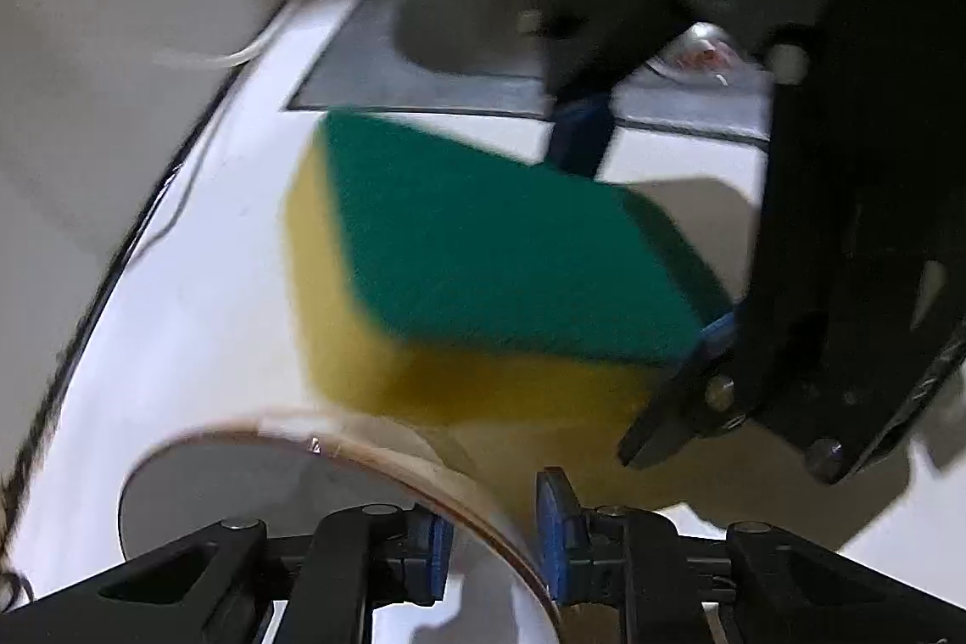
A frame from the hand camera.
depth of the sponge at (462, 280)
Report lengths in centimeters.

11.8 cm

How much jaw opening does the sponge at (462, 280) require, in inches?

3.5 in

